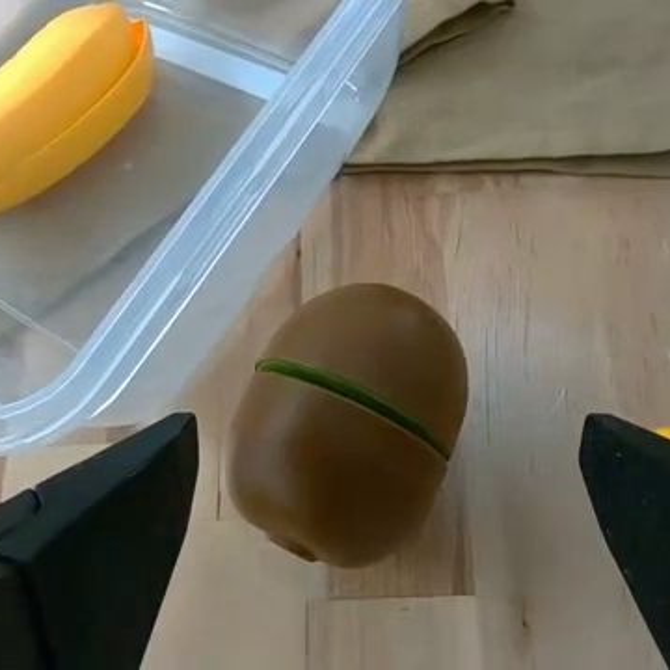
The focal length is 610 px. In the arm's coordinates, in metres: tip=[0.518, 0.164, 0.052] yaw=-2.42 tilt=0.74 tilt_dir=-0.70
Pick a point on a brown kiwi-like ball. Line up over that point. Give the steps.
Brown kiwi-like ball: at (354, 401)
Spot straight below the gripper: (408, 464)
Offset right in the picture ~ -0.011 m
Offset up in the picture ~ 0.012 m
Picture right, in the arm's axes = (cos(yaw), sin(yaw)) = (cos(-2.42), sin(-2.42)) = (-0.751, -0.661)
Picture up, in the arm's axes = (-sin(yaw), cos(yaw)) = (0.661, -0.751)
Move = offset right * picture right + offset up * picture up = -0.011 * (-0.751, -0.661) + 0.012 * (0.661, -0.751) = (0.016, -0.002) m
Goal = tip + move = (0.518, 0.164) + (0.016, -0.002) = (0.534, 0.162) m
Distance to move = sqrt(0.016**2 + (-0.002)**2) = 0.016 m
Lined up already (within 0.02 m)? 0.016 < 0.02, so yes
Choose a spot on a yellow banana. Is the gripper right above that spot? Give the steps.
Yellow banana: at (2, 142)
Spot straight below the gripper: (408, 464)
Offset right in the picture ~ -0.118 m
Offset up in the picture ~ 0.099 m
Picture right, in the arm's axes = (cos(yaw), sin(yaw)) = (cos(-2.42), sin(-2.42)) = (-0.751, -0.661)
Picture up, in the arm's axes = (-sin(yaw), cos(yaw)) = (0.661, -0.751)
Move = offset right * picture right + offset up * picture up = -0.118 * (-0.751, -0.661) + 0.099 * (0.661, -0.751) = (0.154, 0.004) m
Goal = tip + move = (0.518, 0.164) + (0.154, 0.004) = (0.672, 0.168) m
Distance to move = sqrt(0.154**2 + 0.004**2) = 0.154 m
Lined up (within 0.02 m)? 0.154 >= 0.02, so no
